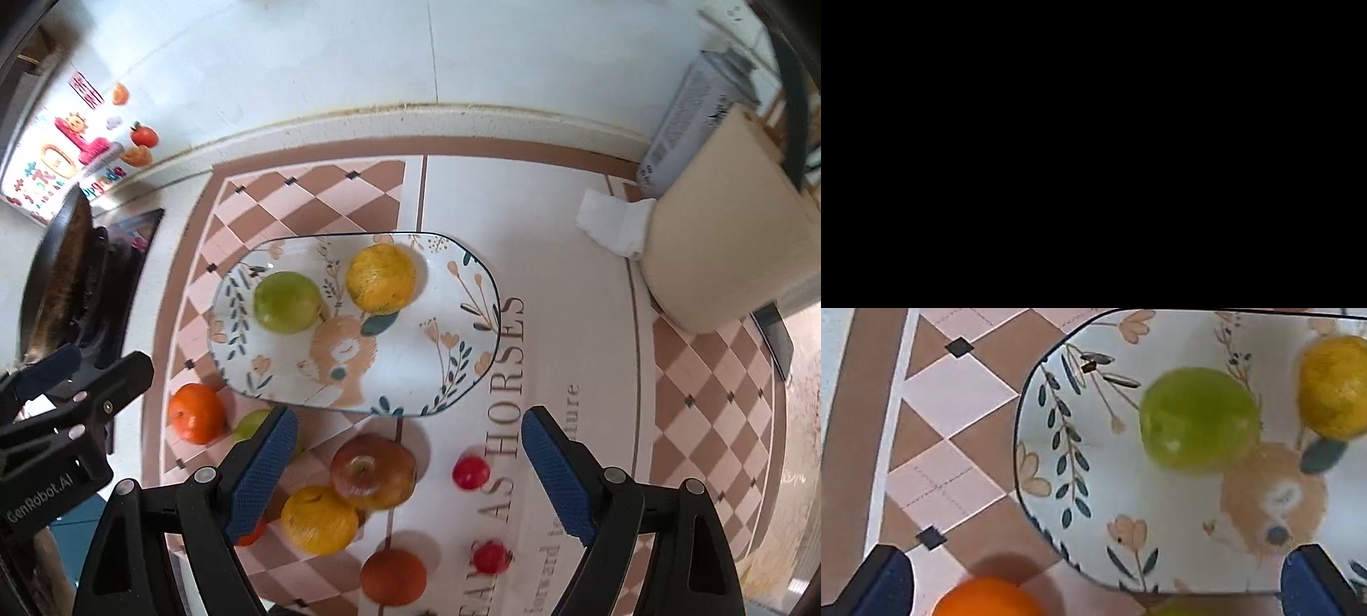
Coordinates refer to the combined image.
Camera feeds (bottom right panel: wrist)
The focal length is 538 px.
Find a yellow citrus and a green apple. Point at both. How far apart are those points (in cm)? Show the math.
Yellow citrus: pixel (1343, 387), depth: about 25.1 cm
Green apple: pixel (1198, 418), depth: about 24.8 cm
Gap in the image plane: about 7.8 cm
Depth gap = 25.1 - 24.8 = 0.3 cm
Total distance = sqrt(gap in the image plane^2 + depth gap^2) = sqrt(7.8^2 + 0.3^2) = 7.8 cm
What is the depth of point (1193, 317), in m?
0.303
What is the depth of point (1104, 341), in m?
0.307
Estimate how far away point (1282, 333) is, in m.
0.302
